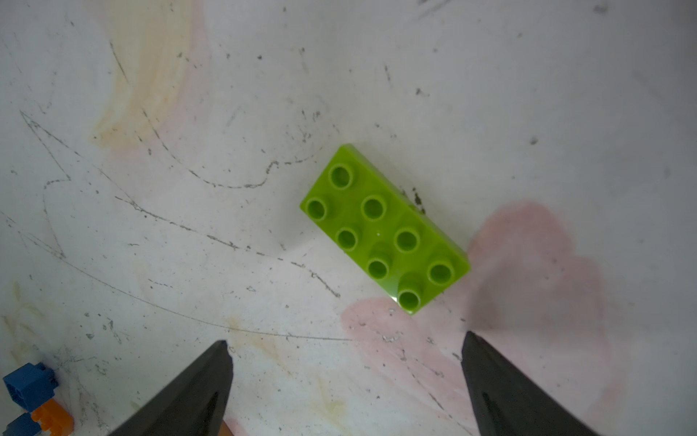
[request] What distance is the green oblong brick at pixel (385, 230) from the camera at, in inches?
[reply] Somewhere near 3.6 in.
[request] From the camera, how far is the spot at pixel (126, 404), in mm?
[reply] 231 mm, roughly.
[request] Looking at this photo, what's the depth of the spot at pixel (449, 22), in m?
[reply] Somewhere near 0.078 m.
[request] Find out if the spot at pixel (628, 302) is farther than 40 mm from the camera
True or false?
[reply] true
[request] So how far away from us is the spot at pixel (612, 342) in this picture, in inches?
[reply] Approximately 3.5 in.
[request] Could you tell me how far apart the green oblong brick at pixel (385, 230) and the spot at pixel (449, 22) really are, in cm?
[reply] About 6.7 cm apart.
